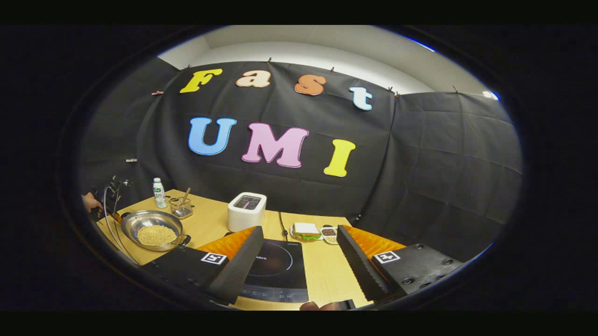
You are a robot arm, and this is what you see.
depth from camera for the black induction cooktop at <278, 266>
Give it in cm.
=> 33.4 cm
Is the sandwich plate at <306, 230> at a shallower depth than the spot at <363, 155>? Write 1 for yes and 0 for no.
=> 1
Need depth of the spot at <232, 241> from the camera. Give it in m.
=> 0.102 m
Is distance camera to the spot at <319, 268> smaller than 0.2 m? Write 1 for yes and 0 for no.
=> 0
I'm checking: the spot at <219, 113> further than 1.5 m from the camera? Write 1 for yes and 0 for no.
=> 0
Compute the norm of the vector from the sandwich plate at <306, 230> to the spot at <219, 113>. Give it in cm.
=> 94.2 cm
